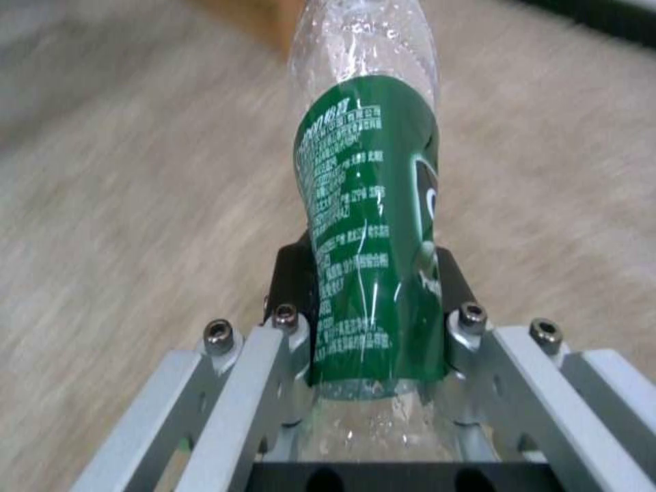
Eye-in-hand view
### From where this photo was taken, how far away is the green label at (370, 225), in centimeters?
I'd say 9.8 centimeters.

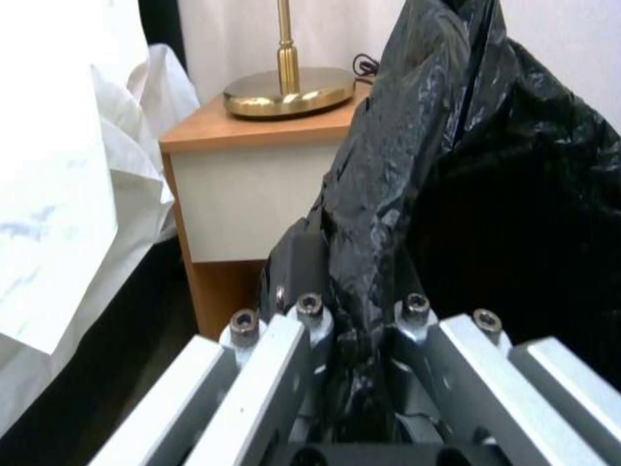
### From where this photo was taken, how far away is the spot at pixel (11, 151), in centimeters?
I'd say 22.3 centimeters.

